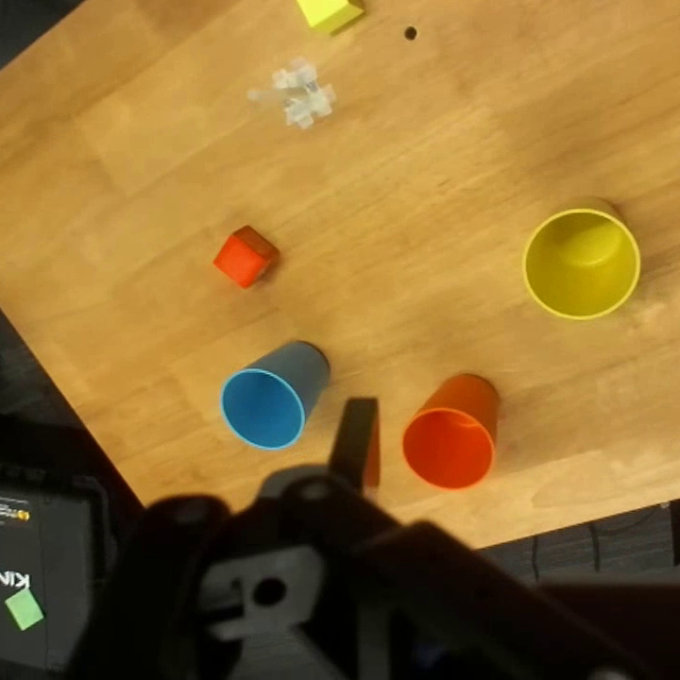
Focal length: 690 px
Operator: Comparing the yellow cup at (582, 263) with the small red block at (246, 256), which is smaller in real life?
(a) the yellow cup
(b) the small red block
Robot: b
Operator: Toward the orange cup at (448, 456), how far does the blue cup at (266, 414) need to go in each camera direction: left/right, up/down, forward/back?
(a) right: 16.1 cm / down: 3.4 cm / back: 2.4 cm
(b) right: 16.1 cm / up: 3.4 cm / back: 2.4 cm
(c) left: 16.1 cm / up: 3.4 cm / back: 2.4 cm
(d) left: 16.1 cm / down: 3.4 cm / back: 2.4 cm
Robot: a
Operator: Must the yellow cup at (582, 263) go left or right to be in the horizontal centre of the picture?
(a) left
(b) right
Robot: a
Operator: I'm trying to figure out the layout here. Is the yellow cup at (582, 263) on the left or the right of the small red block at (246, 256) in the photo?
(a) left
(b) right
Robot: b
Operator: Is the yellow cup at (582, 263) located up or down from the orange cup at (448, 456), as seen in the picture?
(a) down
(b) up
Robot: b
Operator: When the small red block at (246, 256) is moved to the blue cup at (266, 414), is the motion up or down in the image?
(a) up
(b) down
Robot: b
